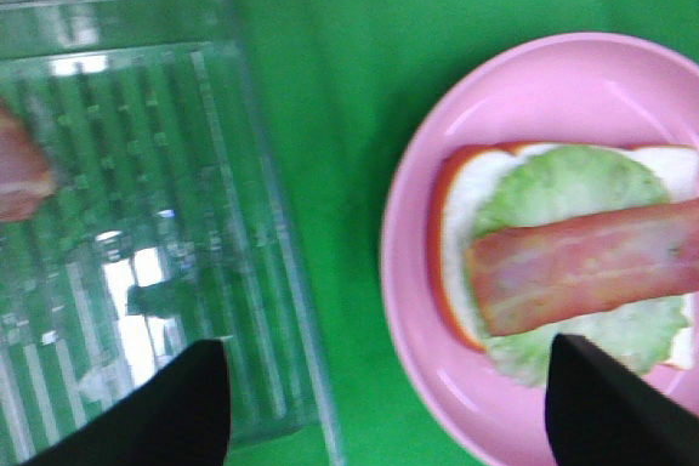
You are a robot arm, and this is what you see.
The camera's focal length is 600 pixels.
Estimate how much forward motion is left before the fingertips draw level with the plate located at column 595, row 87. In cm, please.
Roughly 18.6 cm.
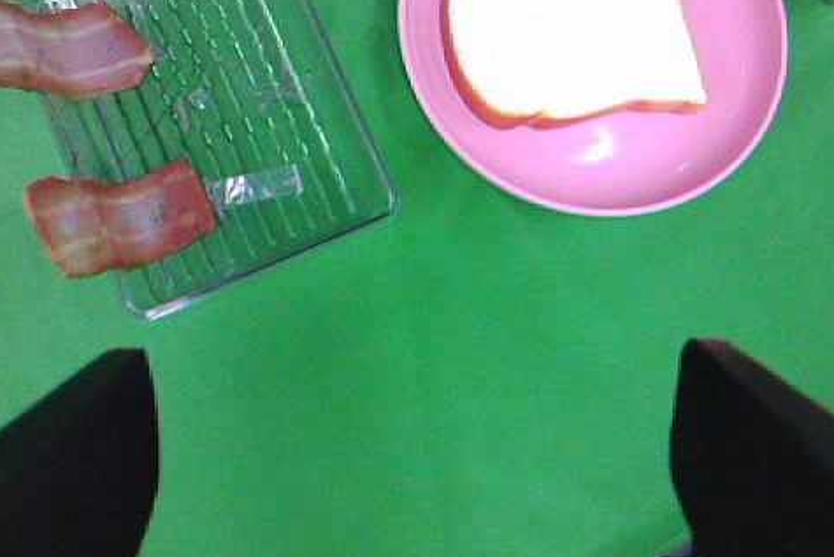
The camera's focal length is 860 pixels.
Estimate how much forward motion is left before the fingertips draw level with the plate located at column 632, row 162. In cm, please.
Roughly 33.8 cm.
